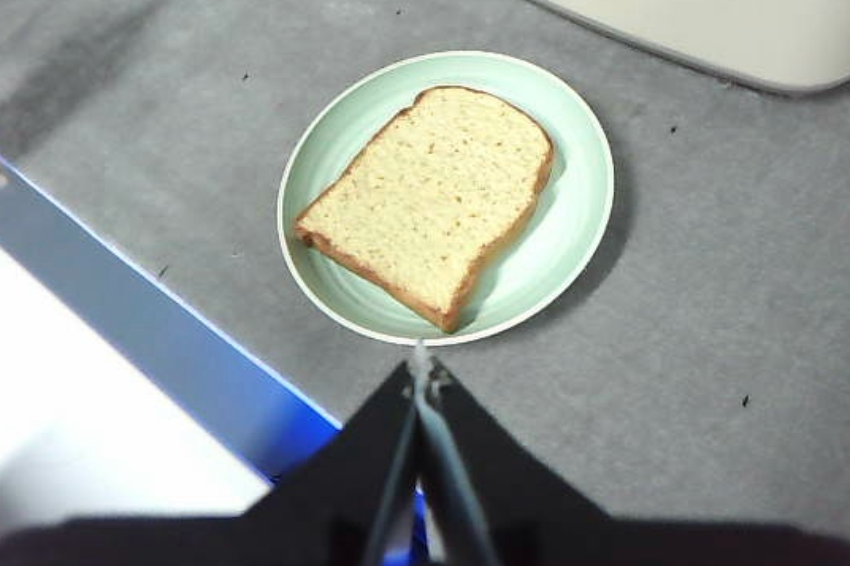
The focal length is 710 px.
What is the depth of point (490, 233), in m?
0.395
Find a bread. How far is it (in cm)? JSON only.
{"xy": [443, 187], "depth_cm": 41.5}
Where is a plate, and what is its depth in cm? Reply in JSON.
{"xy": [562, 235], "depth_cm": 41.0}
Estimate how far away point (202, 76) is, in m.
0.534
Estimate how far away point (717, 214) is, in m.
0.400
